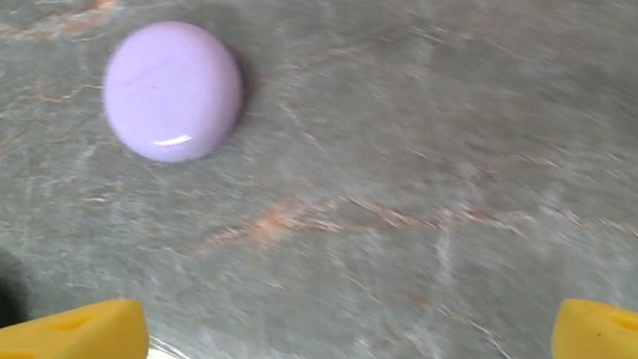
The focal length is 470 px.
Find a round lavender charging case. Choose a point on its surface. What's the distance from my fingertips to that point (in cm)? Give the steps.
Where the fingertips would meet: pixel (349, 320), depth ≈ 9.3 cm
Round lavender charging case: pixel (172, 90), depth ≈ 15.7 cm
Forward = object depth - fingertip depth = 15.7 - 9.3 = 6.4 cm
Right of the fingertips ≈ -5.9 cm
Down from the fingertips ≈ -5.3 cm
Straight-line distance = √(forward² + right² + down²) = √(6.4² + (-5.9)² + (-5.3)²) = 10.2 cm
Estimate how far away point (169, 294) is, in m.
0.18
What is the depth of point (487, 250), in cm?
15.3
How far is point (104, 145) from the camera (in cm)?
18.5
